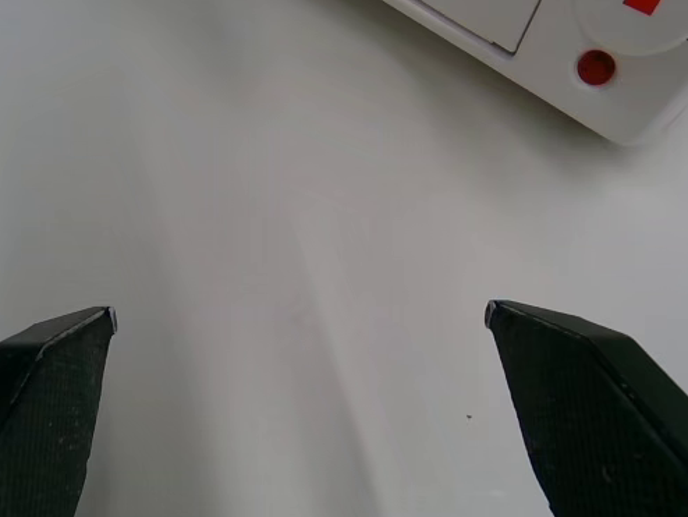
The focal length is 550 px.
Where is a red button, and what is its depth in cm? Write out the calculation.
Location: (596, 67)
Endpoints: (596, 50), (596, 85)
Span in the image = 85 - 50 = 35 px
Physical span ≈ 1.1 cm
Depth = focal length × physical span / span in the image = 550 × 1.1 / 35 = 17.3 cm
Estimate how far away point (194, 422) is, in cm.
17.3
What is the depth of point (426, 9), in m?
0.213
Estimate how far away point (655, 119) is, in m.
0.187
